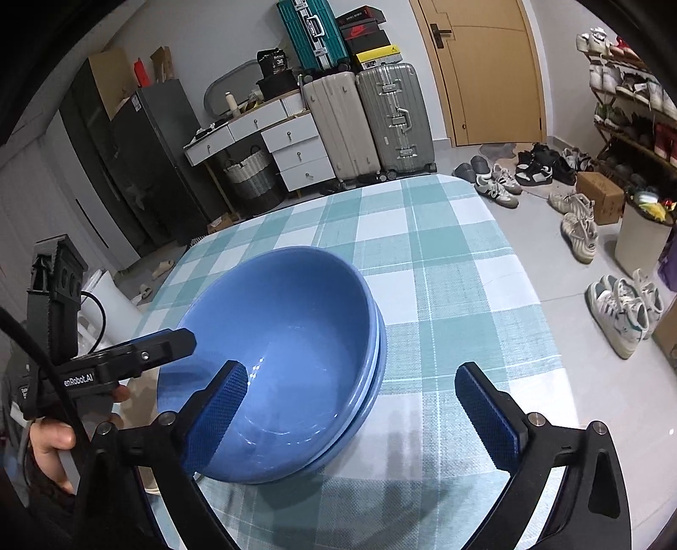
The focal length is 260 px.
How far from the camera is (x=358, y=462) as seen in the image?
196 millimetres

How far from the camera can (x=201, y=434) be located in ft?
0.23

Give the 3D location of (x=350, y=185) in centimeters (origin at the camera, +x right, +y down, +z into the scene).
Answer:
(-0.9, -80.3, 185.5)

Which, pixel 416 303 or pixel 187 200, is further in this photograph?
pixel 187 200

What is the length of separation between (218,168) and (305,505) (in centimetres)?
255.1

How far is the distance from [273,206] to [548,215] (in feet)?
6.71

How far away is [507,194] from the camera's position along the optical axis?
1.21 m

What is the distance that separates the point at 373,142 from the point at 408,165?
0.31 meters

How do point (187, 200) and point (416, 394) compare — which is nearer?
point (416, 394)

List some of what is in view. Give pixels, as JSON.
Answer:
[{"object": "blue bowls", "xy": [279, 363]}]

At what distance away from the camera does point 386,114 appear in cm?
143.0

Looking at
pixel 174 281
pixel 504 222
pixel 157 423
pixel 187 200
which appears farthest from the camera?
pixel 187 200

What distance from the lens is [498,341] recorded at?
9.11 inches

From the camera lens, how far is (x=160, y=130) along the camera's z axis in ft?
4.66

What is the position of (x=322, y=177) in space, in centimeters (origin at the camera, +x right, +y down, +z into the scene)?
(-23.1, -87.5, 185.9)

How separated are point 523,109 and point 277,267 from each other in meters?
2.75

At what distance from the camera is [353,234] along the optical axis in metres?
0.45

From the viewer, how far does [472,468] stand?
15.9 cm
